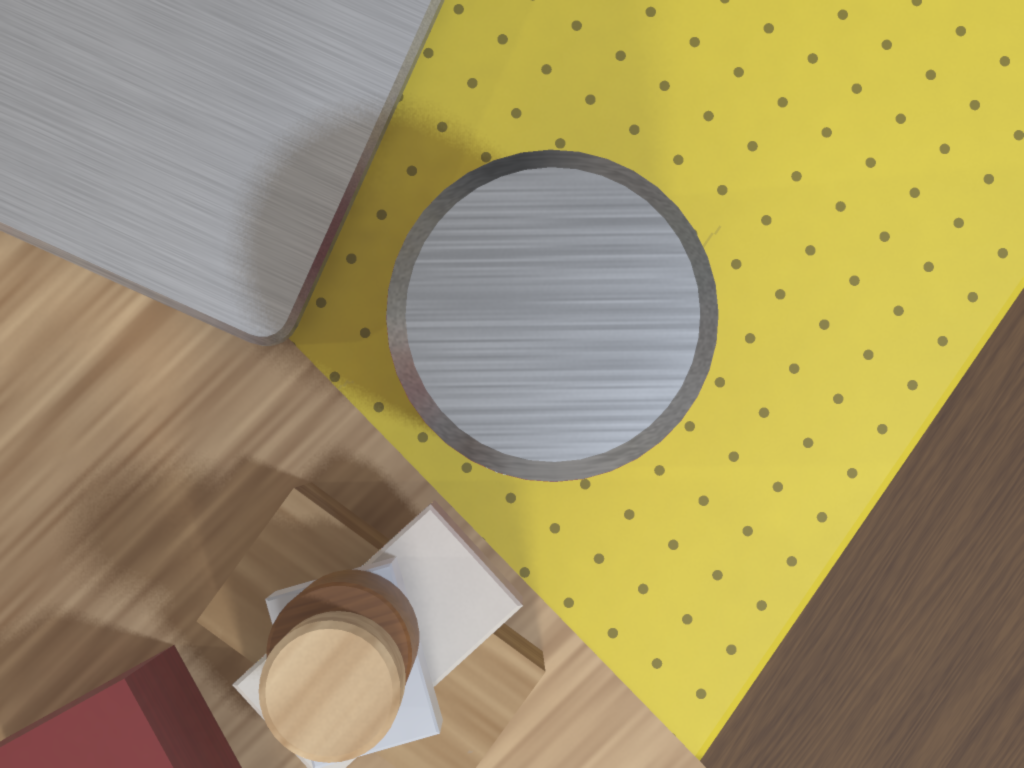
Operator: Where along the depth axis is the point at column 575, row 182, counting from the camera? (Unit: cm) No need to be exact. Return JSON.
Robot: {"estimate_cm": 42}
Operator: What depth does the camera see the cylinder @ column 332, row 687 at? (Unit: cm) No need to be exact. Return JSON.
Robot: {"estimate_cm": 39}
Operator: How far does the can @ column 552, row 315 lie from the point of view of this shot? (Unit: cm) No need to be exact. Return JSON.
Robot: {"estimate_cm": 42}
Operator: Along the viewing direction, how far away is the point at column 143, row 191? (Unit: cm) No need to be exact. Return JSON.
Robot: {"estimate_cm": 53}
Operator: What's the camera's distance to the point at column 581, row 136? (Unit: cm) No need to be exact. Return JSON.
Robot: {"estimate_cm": 54}
